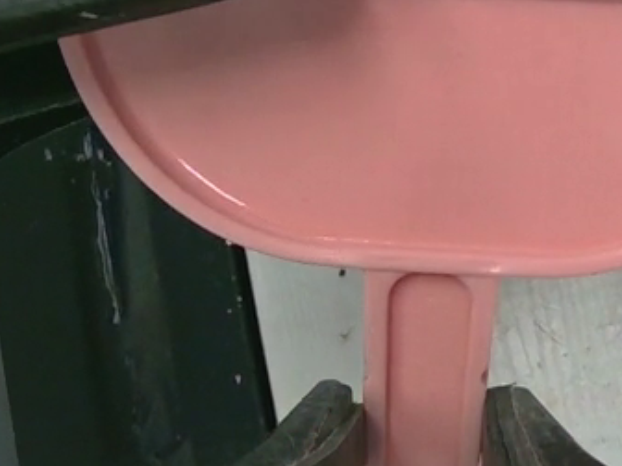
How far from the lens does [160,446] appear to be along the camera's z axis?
1.159ft

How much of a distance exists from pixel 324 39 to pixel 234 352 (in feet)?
0.768

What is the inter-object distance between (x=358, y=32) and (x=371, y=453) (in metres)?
0.072

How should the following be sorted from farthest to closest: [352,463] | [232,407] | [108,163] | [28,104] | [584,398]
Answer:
[108,163] > [232,407] > [584,398] > [28,104] > [352,463]

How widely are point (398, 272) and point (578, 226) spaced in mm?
30

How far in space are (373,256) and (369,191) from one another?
0.010 m

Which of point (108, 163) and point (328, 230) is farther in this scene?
point (108, 163)

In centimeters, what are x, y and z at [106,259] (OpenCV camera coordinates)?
(-8.9, 1.3, 37.7)

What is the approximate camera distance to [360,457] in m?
0.129

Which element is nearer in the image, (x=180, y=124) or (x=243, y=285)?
(x=180, y=124)

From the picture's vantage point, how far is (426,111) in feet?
0.409

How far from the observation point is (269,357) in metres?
0.334

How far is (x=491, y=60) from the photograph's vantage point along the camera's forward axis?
0.402 ft

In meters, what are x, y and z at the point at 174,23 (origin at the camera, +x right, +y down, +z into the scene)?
(-0.020, -0.031, 0.128)

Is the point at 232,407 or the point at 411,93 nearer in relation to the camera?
the point at 411,93

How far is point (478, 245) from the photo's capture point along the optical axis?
0.127 meters

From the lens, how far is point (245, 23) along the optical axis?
0.414 ft

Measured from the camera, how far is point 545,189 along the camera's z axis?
0.124m

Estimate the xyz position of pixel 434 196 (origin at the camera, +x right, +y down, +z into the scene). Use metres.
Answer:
(0.020, -0.006, 0.126)

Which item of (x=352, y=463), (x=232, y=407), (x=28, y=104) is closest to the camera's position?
(x=352, y=463)

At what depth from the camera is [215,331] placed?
1.142ft

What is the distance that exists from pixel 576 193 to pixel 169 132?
64mm

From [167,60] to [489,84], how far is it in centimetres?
4.9
